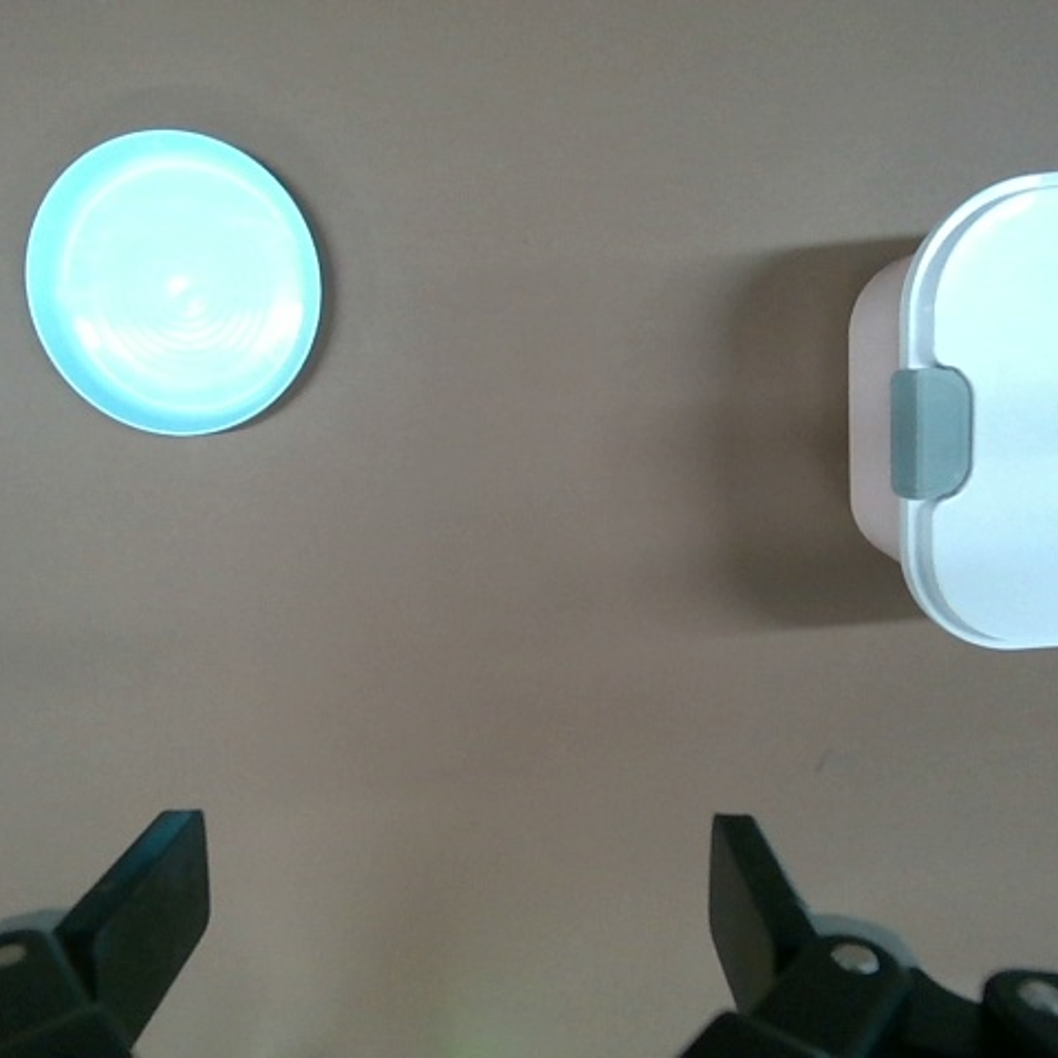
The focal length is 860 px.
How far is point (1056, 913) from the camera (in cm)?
64.6
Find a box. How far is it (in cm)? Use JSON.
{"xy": [1034, 419], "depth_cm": 42.1}
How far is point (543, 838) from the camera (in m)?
0.629
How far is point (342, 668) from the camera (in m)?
0.601
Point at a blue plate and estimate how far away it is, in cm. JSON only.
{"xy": [177, 283], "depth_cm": 54.5}
